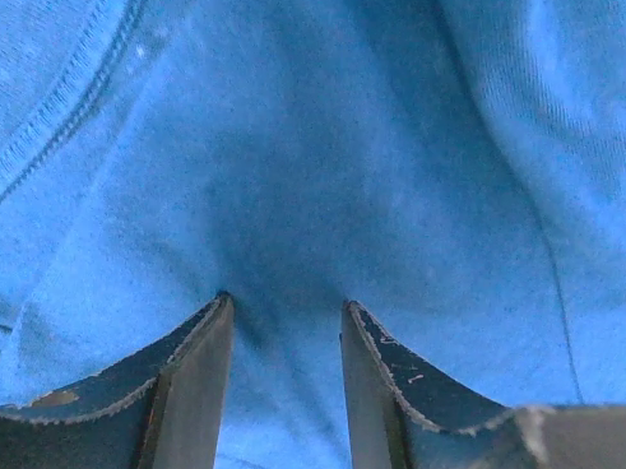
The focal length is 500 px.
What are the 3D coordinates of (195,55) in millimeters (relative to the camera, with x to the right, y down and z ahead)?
(-26, -40, 112)

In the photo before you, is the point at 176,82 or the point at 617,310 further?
the point at 617,310

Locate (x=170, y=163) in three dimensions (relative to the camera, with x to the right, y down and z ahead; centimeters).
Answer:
(-3.6, -1.8, 12.4)

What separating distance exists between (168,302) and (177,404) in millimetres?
65

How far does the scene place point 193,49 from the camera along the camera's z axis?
4.38 inches

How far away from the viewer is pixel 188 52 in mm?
112

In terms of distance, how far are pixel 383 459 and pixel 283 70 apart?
0.085 metres

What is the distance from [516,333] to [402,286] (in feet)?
0.155

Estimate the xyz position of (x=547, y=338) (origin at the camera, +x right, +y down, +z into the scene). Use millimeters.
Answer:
(80, 35, 169)

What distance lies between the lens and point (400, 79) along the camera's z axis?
4.83 inches

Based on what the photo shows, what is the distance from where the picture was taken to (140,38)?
0.110 m

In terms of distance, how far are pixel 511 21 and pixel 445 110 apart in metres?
0.026

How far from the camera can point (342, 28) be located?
113 mm

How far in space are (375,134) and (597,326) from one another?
10.5 centimetres

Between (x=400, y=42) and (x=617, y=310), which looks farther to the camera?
(x=617, y=310)

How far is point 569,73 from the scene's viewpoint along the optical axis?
117mm

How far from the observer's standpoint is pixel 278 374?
16.9 cm

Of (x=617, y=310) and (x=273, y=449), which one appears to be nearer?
(x=617, y=310)

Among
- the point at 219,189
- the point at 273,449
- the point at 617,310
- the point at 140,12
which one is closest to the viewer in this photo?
the point at 140,12

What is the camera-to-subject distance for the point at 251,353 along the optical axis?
0.535 feet

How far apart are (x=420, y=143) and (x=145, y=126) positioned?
0.226ft

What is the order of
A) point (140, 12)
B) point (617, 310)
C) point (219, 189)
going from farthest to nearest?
point (617, 310) > point (219, 189) > point (140, 12)

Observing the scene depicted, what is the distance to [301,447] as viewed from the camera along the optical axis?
0.622ft
